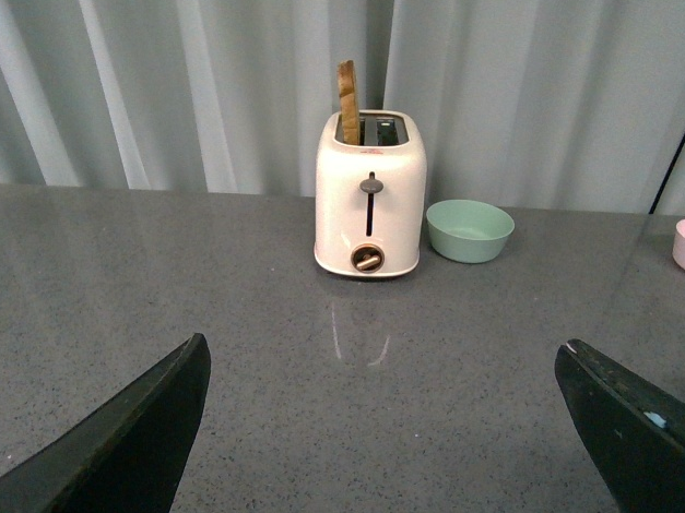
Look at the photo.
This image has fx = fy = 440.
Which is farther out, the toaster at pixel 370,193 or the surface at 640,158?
surface at 640,158
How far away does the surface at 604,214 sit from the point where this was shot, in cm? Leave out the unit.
73.8
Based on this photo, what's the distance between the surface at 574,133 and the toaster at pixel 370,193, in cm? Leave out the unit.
43.3
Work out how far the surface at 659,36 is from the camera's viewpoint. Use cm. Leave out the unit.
60.7
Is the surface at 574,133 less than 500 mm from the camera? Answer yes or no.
No
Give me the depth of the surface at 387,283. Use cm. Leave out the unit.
55.4
